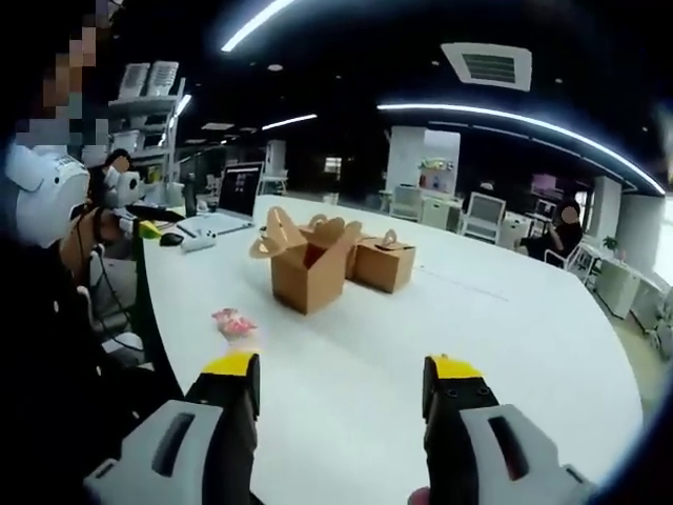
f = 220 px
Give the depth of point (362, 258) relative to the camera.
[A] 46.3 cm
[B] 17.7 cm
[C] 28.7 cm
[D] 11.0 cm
[A] 46.3 cm
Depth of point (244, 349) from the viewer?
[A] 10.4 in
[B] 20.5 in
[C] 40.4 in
[A] 10.4 in
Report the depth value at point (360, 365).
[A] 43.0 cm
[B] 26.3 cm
[B] 26.3 cm
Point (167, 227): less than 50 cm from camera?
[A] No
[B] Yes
[A] No
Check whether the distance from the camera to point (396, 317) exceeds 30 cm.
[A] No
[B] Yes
[B] Yes
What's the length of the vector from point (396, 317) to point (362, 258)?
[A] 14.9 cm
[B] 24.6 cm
[A] 14.9 cm
